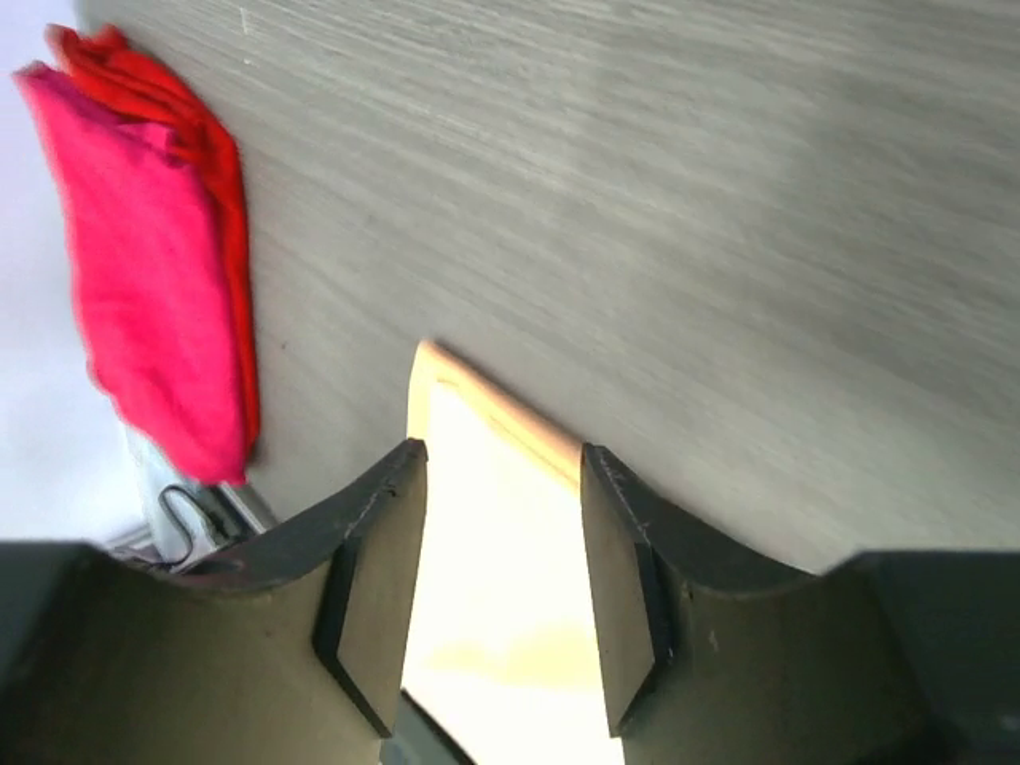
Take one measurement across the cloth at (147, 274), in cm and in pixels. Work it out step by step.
True span ≈ 25.6 cm
Edges: (104, 107), (201, 482)
Apparent span = √((201 - 104)² + (482 - 107)²) = 387 px
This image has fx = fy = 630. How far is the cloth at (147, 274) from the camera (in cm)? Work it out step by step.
Distance = focal length · true span / apparent span = 630 · 25.6 / 387 = 41.7 cm
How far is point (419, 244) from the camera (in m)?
0.262
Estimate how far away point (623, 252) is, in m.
0.195
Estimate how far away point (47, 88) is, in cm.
39.1
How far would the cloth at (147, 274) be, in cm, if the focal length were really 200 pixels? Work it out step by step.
Distance = focal length · true span / apparent span = 200 · 25.6 / 387 = 13.2 cm
